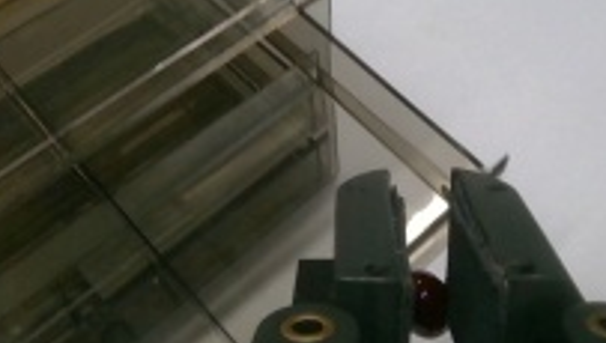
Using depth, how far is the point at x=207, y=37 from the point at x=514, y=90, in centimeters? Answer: 16.8 cm
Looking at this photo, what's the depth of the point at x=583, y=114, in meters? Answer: 0.280 m
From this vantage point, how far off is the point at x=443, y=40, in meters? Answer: 0.307 m
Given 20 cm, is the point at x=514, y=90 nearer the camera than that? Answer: no
